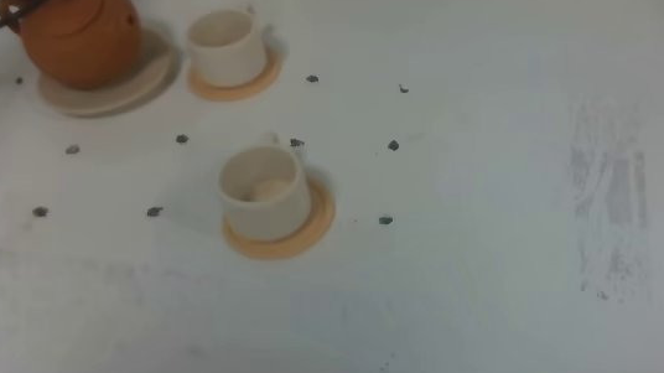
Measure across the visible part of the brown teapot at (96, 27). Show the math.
Real size ≈ 8.2 cm
Endpoints: (41, 70), (130, 1)
Apparent size = sqrt((130 - 41)^2 + (70 - 1)^2) = 113 px
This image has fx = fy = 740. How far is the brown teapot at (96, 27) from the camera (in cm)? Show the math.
Depth = focal length * real size / apparent size = 740 * 8.2 / 113 = 53.7 cm
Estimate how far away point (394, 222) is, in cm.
47.9
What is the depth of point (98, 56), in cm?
54.4
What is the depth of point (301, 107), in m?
0.565
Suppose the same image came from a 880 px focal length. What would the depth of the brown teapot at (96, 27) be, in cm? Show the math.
Depth = focal length * real size / apparent size = 880 * 8.2 / 113 = 63.9 cm
